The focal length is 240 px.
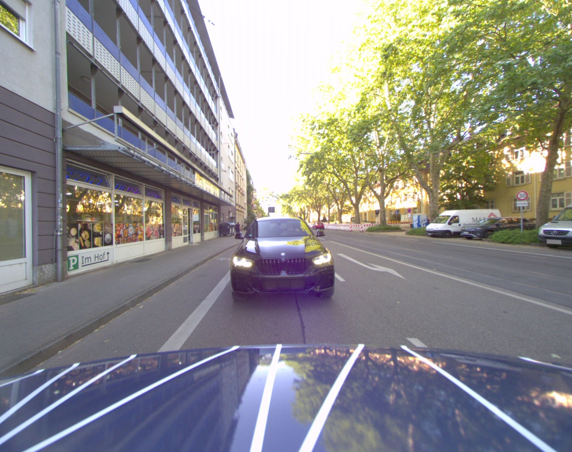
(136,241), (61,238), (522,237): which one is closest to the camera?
(61,238)

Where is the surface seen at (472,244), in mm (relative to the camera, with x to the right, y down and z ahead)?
(12002, 1202, 15992)

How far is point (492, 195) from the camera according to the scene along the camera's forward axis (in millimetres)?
31144

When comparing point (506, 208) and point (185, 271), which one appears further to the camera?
point (506, 208)

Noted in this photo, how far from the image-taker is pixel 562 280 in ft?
21.0

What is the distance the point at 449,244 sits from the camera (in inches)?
642

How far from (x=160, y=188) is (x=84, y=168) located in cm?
462

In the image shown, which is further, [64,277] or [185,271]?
[185,271]

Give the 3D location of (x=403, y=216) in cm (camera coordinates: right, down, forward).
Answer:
(2115, -177, 4462)

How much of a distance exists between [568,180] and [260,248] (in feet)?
108

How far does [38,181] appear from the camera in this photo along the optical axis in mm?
5072

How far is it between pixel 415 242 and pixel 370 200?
52.3 meters

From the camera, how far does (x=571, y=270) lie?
7.49m

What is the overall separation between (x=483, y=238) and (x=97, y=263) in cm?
2207

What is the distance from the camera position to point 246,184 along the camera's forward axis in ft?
176

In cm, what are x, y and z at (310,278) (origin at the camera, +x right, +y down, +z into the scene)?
(41, 87, 408)

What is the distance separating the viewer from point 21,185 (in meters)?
4.86

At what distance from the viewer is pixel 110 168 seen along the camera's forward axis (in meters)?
7.06

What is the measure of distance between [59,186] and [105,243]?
2.38 m

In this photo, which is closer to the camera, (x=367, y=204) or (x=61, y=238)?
(x=61, y=238)

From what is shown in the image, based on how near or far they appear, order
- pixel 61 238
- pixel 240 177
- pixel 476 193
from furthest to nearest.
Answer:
pixel 240 177 → pixel 476 193 → pixel 61 238

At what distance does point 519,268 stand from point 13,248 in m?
13.2

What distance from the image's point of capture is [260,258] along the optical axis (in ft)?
14.0
